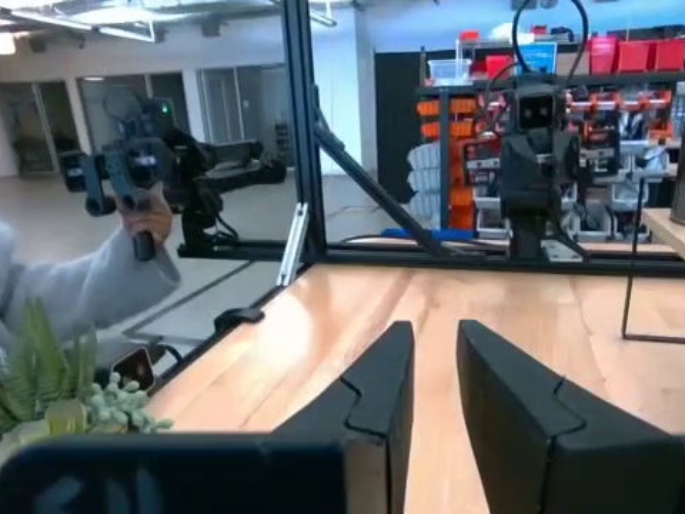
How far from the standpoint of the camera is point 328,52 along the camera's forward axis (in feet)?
15.06

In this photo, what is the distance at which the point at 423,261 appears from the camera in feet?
2.52

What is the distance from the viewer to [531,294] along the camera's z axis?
62.3 centimetres

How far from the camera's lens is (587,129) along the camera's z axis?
6.819ft

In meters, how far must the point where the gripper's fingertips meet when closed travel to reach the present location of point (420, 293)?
0.56

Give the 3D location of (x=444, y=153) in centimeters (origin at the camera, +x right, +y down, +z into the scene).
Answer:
(61.8, -62.4, 274.8)

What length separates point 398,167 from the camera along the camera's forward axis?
391.7 centimetres

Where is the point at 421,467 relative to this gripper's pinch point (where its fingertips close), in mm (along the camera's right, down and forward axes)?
(37, 137, 229)

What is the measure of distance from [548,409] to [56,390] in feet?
1.10

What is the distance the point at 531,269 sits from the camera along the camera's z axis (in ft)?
2.32

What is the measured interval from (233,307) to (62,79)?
494.3 centimetres

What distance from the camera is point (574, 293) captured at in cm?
61.7

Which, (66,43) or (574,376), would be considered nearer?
(574,376)

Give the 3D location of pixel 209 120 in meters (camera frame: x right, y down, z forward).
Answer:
(-1.315, -1.357, 4.760)

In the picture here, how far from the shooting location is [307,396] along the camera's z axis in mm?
442

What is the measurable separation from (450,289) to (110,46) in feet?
16.37

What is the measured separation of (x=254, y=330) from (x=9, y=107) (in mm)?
5180

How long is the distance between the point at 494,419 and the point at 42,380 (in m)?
0.32

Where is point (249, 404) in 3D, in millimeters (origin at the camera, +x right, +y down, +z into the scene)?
(-85, 136, 435)

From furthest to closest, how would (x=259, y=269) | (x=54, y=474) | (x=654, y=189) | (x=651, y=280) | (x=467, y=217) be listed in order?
(x=467, y=217) > (x=654, y=189) > (x=259, y=269) > (x=651, y=280) > (x=54, y=474)

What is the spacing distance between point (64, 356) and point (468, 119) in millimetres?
2586

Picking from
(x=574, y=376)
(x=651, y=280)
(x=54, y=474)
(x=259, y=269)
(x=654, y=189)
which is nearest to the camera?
(x=54, y=474)

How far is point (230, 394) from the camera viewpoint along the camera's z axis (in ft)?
1.49

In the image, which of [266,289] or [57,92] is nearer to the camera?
[266,289]

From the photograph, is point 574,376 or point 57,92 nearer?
point 574,376

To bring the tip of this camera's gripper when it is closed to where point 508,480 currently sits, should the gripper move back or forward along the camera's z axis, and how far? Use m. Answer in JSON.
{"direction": "back", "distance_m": 0.036}

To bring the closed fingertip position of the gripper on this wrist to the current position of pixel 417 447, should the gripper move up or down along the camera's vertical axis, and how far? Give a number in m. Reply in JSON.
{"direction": "down", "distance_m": 0.130}
